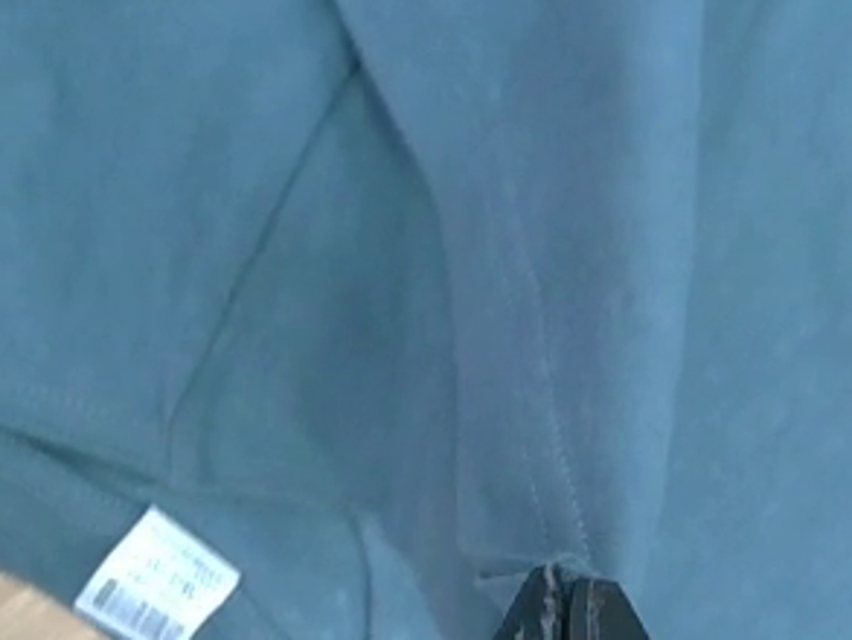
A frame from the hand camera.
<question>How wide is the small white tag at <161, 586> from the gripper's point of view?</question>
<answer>27mm</answer>
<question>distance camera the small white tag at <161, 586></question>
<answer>266mm</answer>
